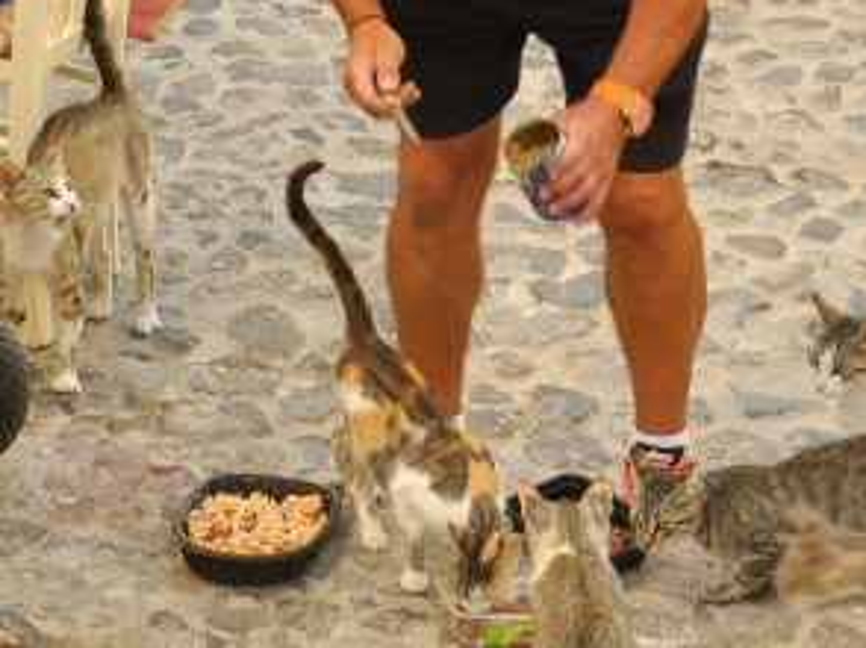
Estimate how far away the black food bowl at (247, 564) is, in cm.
881.5
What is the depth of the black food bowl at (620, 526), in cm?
907.4
